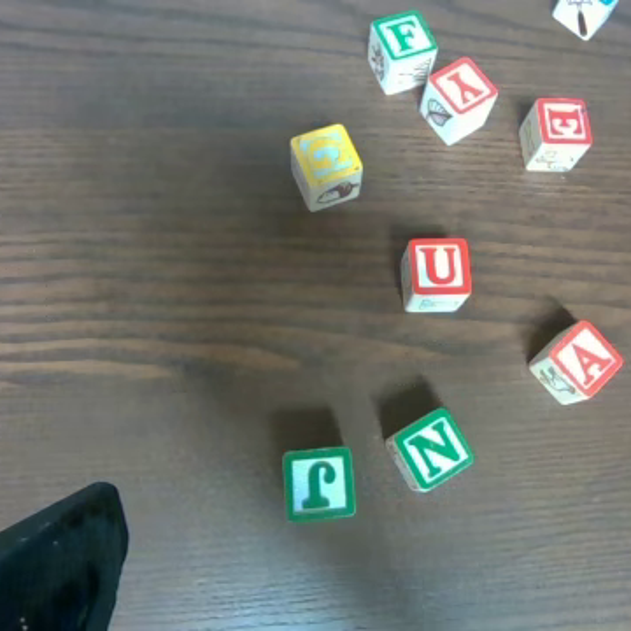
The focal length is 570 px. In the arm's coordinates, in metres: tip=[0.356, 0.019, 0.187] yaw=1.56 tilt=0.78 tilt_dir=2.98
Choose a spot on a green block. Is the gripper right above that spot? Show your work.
Green block: at (318, 470)
Where the gripper would land: (339, 506)
Gap right in the picture ≈ -0.010 m
Gap up in the picture ≈ 0.015 m
Picture right, in the arm's axes = (cos(yaw), sin(yaw)) = (cos(1.56), sin(1.56)) = (0.011, 1.000)
Picture up, in the arm's axes = (-sin(yaw), cos(yaw)) = (-1.000, 0.011)
Move = gap right × picture right + gap up × picture up = -0.010 × (0.011, 1.000) + 0.015 × (-1.000, 0.011) = (-0.015, -0.010) m
New position = tip + move = (0.356, 0.019) + (-0.015, -0.010) = (0.341, 0.009) m
Distance to move = √((-0.015)² + (-0.010)²) = 0.018 m
Lined up (within 0.02 m)? 0.018 < 0.02, so yes
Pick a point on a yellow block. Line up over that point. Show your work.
Yellow block: at (321, 148)
Where the gripper would land: (339, 506)
Gap right in the picture ≈ -0.016 m
Gap up in the picture ≈ 0.177 m
Picture right, in the arm's axes = (cos(yaw), sin(yaw)) = (cos(1.56), sin(1.56)) = (0.011, 1.000)
Picture up, in the arm's axes = (-sin(yaw), cos(yaw)) = (-1.000, 0.011)
Move = gap right × picture right + gap up × picture up = -0.016 × (0.011, 1.000) + 0.177 × (-1.000, 0.011) = (-0.177, -0.014) m
New position = tip + move = (0.356, 0.019) + (-0.177, -0.014) = (0.179, 0.005) m
Distance to move = √((-0.177)² + (-0.014)²) = 0.178 m
Lined up already (within 0.02 m)? 0.178 ≥ 0.02, so no
